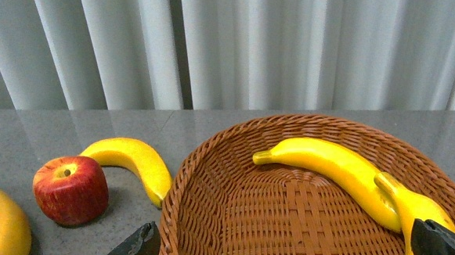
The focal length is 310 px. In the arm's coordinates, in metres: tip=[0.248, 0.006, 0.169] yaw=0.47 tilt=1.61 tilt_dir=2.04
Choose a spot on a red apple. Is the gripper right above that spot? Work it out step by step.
Red apple: pixel (70, 186)
Going straight down, the gripper lands: below the picture
Gap right in the picture ≈ -0.191 m
Gap up in the picture ≈ 0.179 m
Picture right, in the arm's axes = (cos(yaw), sin(yaw)) = (cos(0.47), sin(0.47)) = (0.892, 0.453)
Picture up, in the arm's axes = (-sin(yaw), cos(yaw)) = (-0.453, 0.892)
Move = gap right × picture right + gap up × picture up = -0.191 × (0.892, 0.453) + 0.179 × (-0.453, 0.892) = (-0.251, 0.073) m
Target = tip + move = (0.248, 0.006) + (-0.251, 0.073) = (-0.003, 0.079) m
Length of the move = √((-0.251)² + 0.073²) = 0.261 m
Lined up (within 0.02 m)? 0.261 ≥ 0.02, so no
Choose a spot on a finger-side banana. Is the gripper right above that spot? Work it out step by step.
Finger-side banana: pixel (327, 158)
Going straight down, the gripper lands: below the picture
Gap right in the picture ≈ 0.077 m
Gap up in the picture ≈ 0.247 m
Picture right, in the arm's axes = (cos(yaw), sin(yaw)) = (cos(0.47), sin(0.47)) = (0.892, 0.453)
Picture up, in the arm's axes = (-sin(yaw), cos(yaw)) = (-0.453, 0.892)
Move = gap right × picture right + gap up × picture up = 0.077 × (0.892, 0.453) + 0.247 × (-0.453, 0.892) = (-0.043, 0.255) m
Target = tip + move = (0.248, 0.006) + (-0.043, 0.255) = (0.205, 0.261) m
Length of the move = √((-0.043)² + 0.255²) = 0.259 m
Lined up (within 0.02 m)? 0.259 ≥ 0.02, so no
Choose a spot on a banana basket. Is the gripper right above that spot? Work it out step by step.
Banana basket: pixel (272, 253)
Going straight down, the gripper lands: below the picture
Gap right in the picture ≈ 0.006 m
Gap up in the picture ≈ 0.135 m
Picture right, in the arm's axes = (cos(yaw), sin(yaw)) = (cos(0.47), sin(0.47)) = (0.892, 0.453)
Picture up, in the arm's axes = (-sin(yaw), cos(yaw)) = (-0.453, 0.892)
Move = gap right × picture right + gap up × picture up = 0.006 × (0.892, 0.453) + 0.135 × (-0.453, 0.892) = (-0.056, 0.123) m
Target = tip + move = (0.248, 0.006) + (-0.056, 0.123) = (0.192, 0.129) m
Length of the move = √((-0.056)² + 0.123²) = 0.135 m
Lined up (within 0.02 m)? 0.135 ≥ 0.02, so no
